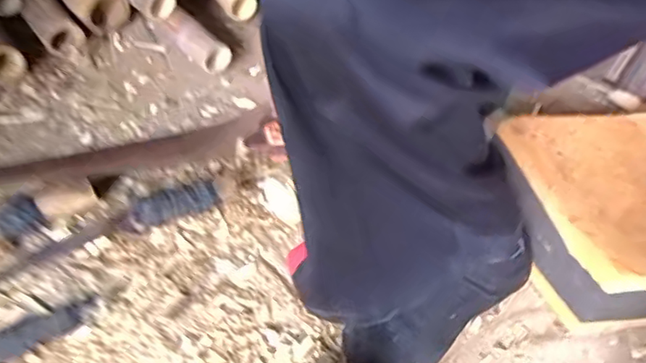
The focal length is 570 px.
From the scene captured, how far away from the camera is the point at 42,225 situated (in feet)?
2.054

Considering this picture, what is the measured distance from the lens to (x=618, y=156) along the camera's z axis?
67.3 cm

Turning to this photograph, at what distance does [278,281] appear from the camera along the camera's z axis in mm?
629

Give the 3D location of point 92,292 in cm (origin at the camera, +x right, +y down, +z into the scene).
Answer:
(-24.2, 11.6, 58.8)

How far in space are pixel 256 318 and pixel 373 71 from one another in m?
0.357

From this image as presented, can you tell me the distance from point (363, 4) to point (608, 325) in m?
0.491

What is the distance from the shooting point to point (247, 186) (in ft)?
2.345

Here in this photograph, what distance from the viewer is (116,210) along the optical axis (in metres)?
0.679

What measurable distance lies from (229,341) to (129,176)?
0.251 meters

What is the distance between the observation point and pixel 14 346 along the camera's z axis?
0.541 metres

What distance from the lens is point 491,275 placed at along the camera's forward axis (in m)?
0.576

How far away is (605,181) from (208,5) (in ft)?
2.216

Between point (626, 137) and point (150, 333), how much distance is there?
58.2 centimetres

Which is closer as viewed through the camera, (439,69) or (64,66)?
(439,69)

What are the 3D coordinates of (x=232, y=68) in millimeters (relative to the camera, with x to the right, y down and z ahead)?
(-143, -178, 884)

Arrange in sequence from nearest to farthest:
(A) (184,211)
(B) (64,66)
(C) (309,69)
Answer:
(C) (309,69), (A) (184,211), (B) (64,66)

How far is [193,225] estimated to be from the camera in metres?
0.664

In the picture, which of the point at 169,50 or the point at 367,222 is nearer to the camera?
the point at 367,222

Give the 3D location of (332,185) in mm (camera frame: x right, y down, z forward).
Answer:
(6, 3, 417)

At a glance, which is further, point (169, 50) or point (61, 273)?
point (169, 50)

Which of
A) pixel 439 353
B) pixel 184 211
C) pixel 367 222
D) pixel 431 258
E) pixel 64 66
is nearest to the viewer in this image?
pixel 367 222

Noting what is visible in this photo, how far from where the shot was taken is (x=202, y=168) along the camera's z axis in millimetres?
723

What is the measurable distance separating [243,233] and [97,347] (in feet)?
0.654
